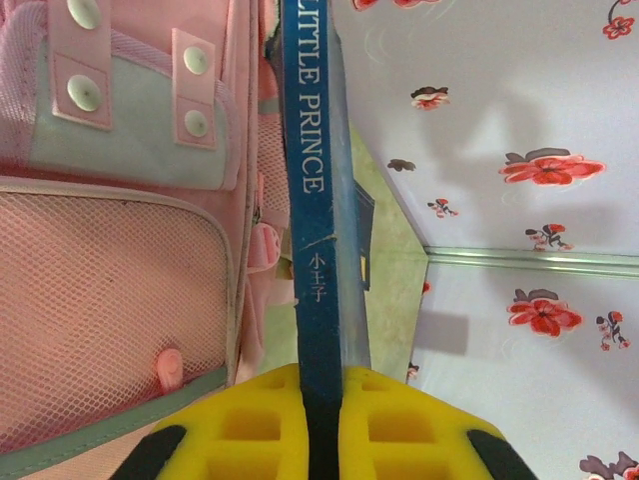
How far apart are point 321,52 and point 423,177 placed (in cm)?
56.6

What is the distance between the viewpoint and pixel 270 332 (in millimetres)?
371

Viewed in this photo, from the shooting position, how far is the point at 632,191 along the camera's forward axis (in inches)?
20.35

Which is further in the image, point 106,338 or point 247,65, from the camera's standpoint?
point 247,65

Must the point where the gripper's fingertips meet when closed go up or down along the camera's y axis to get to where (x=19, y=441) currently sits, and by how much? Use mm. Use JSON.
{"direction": "down", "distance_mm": 40}

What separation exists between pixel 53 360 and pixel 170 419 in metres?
0.113

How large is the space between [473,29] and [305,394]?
39.6 centimetres

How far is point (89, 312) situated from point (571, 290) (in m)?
0.786

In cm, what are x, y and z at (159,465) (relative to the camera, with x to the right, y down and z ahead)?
(-2.3, 3.2, 5.5)

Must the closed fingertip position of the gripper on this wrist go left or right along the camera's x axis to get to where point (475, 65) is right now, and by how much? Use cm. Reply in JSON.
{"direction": "right", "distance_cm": 15.9}

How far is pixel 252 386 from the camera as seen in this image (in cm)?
7.9

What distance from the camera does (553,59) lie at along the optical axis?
37.2 cm

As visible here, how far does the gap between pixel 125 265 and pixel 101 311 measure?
22 millimetres

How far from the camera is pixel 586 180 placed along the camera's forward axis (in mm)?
521

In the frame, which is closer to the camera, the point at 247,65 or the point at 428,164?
the point at 247,65

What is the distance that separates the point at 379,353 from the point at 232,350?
43.2 cm

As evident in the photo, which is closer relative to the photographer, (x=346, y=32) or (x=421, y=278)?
(x=346, y=32)

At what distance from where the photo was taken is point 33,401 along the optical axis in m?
0.139

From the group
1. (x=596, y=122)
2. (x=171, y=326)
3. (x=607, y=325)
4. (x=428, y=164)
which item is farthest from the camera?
(x=607, y=325)

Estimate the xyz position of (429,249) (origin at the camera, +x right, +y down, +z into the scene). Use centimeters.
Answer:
(23.8, 2.1, 84.6)

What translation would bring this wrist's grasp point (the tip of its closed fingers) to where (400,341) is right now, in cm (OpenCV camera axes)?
(14.3, 15.0, 59.8)

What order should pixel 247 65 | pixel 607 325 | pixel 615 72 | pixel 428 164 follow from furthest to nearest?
pixel 607 325
pixel 428 164
pixel 615 72
pixel 247 65

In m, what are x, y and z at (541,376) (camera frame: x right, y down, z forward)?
(0.387, 0.238, 0.678)

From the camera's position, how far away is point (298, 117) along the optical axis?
0.072 metres

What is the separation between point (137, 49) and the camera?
17.6 cm

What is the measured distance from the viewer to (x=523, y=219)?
652mm

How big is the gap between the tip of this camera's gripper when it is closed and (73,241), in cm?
11.5
